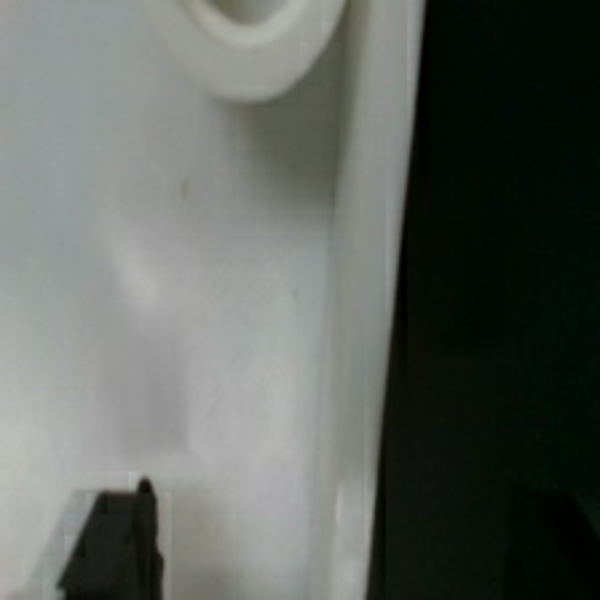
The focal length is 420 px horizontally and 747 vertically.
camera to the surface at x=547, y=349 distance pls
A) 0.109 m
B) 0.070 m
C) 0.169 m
A) 0.109 m

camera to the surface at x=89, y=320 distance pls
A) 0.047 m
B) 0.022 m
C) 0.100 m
C) 0.100 m

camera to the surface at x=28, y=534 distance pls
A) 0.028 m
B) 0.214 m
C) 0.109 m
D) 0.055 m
C) 0.109 m

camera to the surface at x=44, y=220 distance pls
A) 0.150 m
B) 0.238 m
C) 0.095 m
C) 0.095 m

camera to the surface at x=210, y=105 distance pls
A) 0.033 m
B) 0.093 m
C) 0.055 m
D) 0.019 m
B) 0.093 m

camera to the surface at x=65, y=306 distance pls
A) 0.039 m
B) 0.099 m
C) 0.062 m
B) 0.099 m

